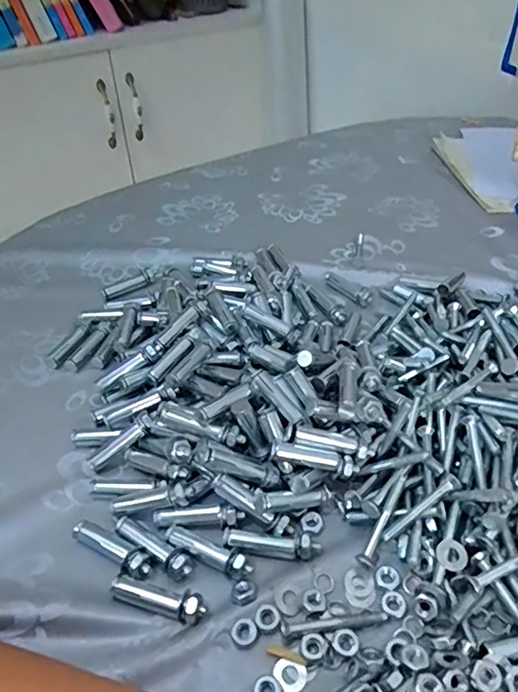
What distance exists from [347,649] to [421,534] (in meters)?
0.08

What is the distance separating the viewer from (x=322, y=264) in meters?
0.56

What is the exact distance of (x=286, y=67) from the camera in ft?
4.30

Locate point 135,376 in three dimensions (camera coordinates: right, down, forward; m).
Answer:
(-0.091, 0.023, 0.410)

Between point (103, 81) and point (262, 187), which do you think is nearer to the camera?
point (262, 187)

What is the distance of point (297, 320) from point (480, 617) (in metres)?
0.26

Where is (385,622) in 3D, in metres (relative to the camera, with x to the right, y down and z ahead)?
(0.067, 0.146, 0.292)

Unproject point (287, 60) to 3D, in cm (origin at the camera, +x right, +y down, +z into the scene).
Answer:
(6.7, -67.2, 130.2)

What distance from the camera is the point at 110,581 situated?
309 mm

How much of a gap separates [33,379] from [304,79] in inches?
45.12

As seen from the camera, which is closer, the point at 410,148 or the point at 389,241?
the point at 389,241

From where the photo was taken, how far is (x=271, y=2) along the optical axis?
1223 mm

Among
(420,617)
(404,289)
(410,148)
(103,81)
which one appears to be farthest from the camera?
(103,81)

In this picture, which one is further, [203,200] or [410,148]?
[410,148]

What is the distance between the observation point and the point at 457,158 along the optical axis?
706 mm

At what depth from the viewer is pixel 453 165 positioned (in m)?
0.69

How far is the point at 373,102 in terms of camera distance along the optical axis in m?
1.32

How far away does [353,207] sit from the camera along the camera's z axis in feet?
2.10

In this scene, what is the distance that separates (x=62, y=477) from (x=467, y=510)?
259 millimetres

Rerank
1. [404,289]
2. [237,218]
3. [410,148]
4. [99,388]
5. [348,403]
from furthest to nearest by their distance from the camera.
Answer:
[410,148] > [237,218] > [404,289] > [99,388] > [348,403]

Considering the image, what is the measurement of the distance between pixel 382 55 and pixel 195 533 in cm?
126.9

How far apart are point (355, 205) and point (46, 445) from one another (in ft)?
1.41

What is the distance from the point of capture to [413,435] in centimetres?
36.2
